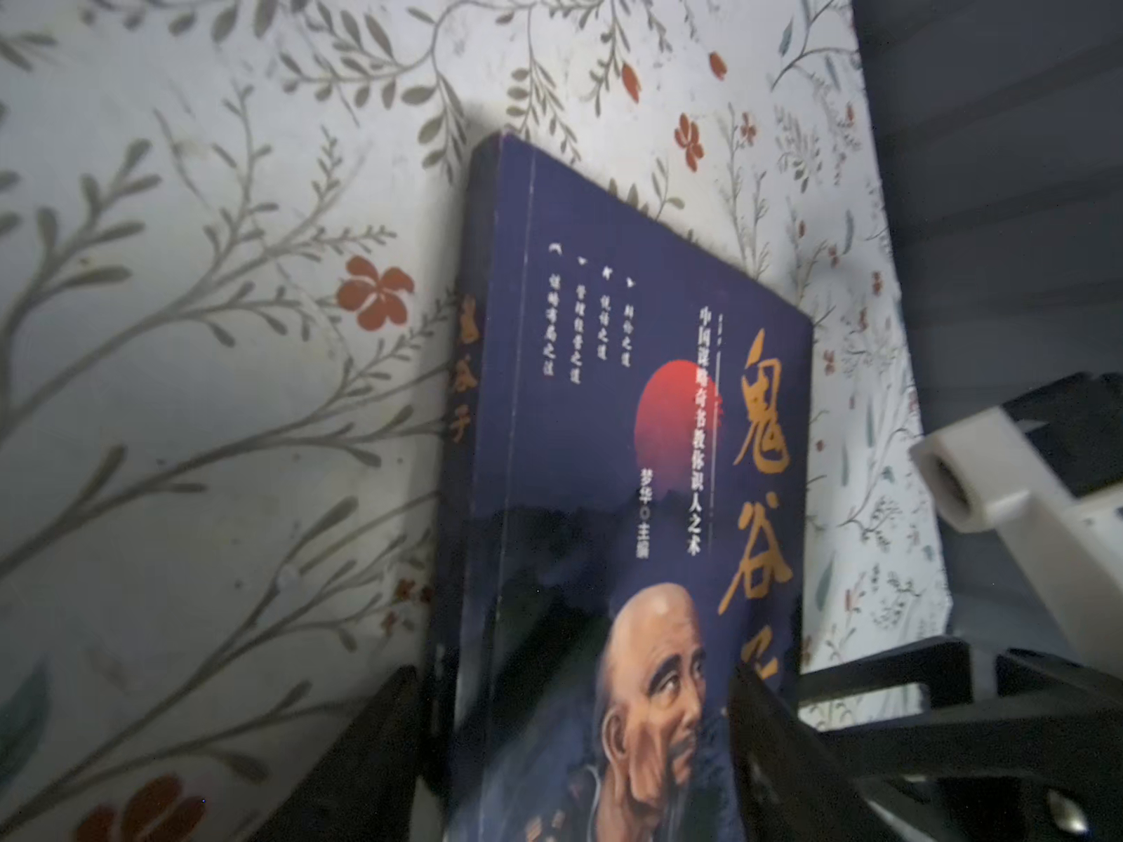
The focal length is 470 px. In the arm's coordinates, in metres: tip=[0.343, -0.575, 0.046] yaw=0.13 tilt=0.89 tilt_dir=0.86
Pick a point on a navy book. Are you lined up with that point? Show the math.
Navy book: at (629, 405)
Spot straight below the gripper: (553, 677)
Gap right in the picture ≈ 0.022 m
Gap up in the picture ≈ 0.056 m
Picture right, in the arm's axes = (cos(yaw), sin(yaw)) = (cos(0.13), sin(0.13)) = (0.992, 0.130)
Picture up, in the arm's axes = (-sin(yaw), cos(yaw)) = (-0.130, 0.992)
Move = gap right · picture right + gap up · picture up = 0.022 · (0.992, 0.130) + 0.056 · (-0.130, 0.992) = (0.015, 0.058) m
New position = tip + move = (0.343, -0.575) + (0.015, 0.058) = (0.358, -0.517) m
Length of the move = √(0.015² + 0.058²) = 0.060 m
Lined up (within 0.02 m)? 0.060 ≥ 0.02, so no
